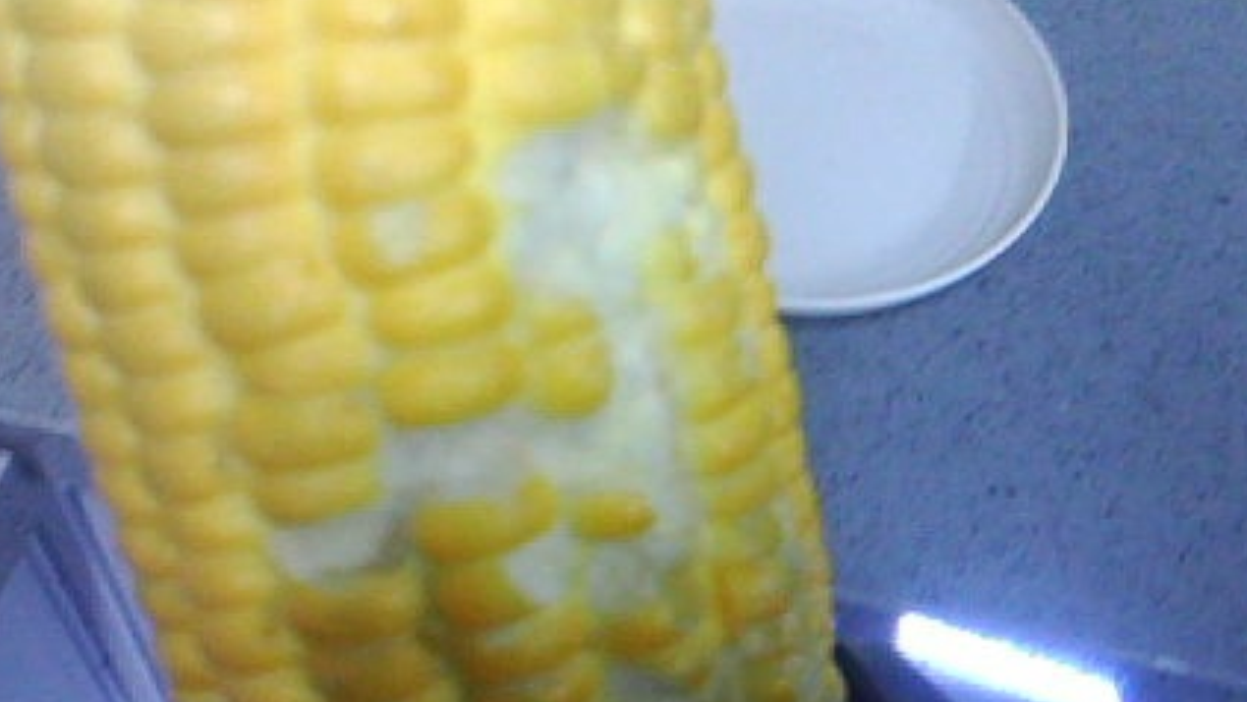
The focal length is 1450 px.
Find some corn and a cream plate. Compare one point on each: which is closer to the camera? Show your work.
Corn: pixel (355, 81), depth ~ 7.5 cm
Cream plate: pixel (897, 95), depth ~ 55.3 cm
Comparison: 7.5 < 55.3
Closer: corn
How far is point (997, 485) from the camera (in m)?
0.467
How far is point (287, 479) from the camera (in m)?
0.080
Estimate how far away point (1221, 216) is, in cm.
53.2
